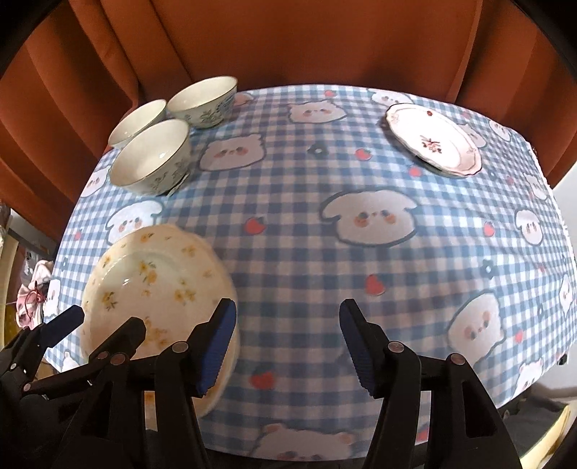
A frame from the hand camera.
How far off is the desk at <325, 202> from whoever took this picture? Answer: 0.249m.
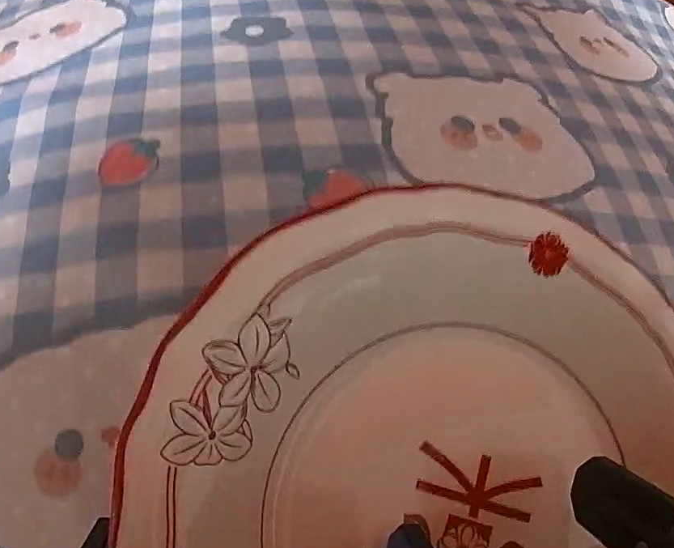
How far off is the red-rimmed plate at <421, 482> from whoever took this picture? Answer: 0.120m.
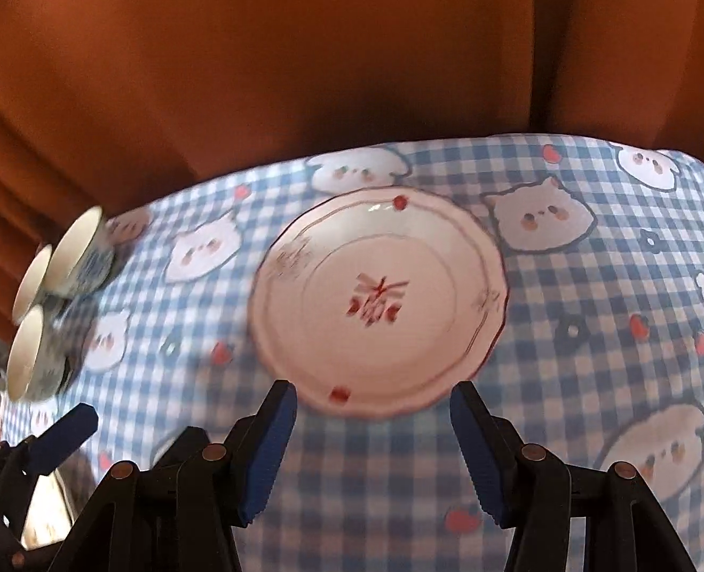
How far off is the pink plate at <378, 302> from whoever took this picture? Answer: 0.234m.
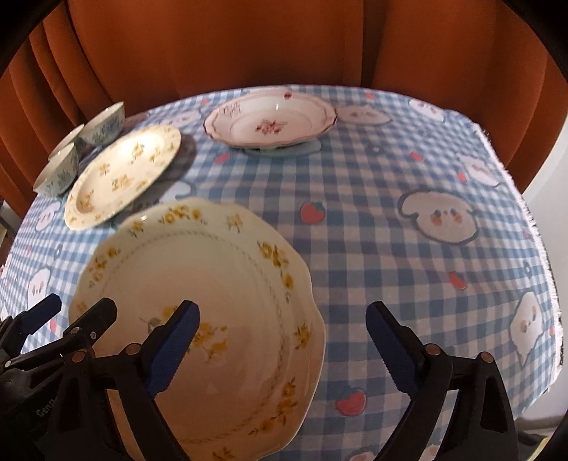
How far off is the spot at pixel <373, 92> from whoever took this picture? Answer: 0.333m.
